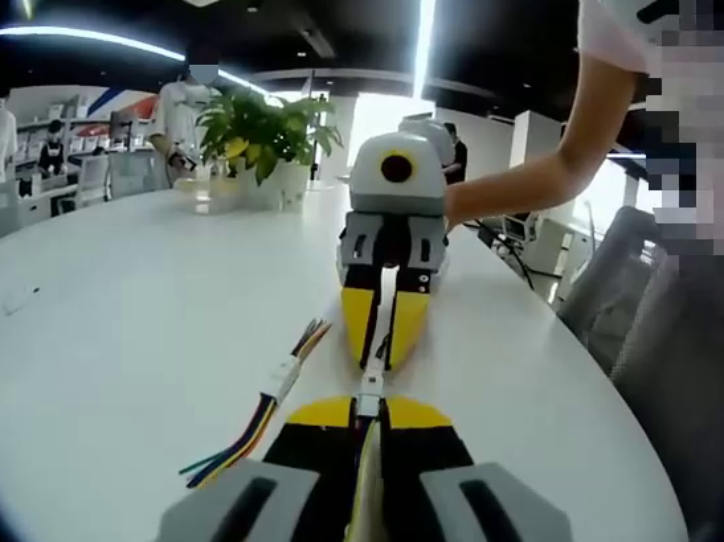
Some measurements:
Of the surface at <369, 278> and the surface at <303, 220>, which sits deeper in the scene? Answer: surface at <303, 220>
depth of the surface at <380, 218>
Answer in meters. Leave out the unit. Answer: 0.226
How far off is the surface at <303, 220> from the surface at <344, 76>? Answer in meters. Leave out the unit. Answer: 5.324
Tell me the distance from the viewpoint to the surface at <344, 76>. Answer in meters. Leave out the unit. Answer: 4.442
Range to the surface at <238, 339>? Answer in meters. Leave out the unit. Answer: 0.182
